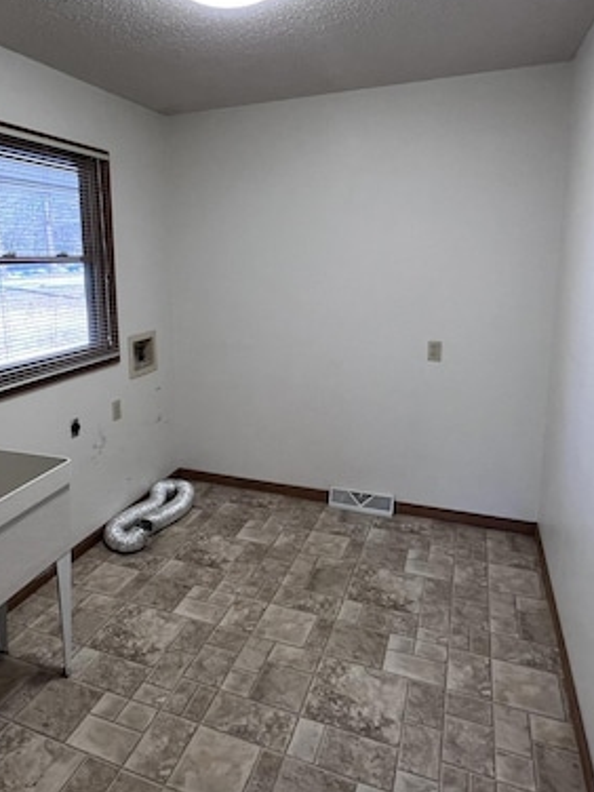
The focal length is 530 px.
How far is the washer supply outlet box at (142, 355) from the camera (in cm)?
329.7
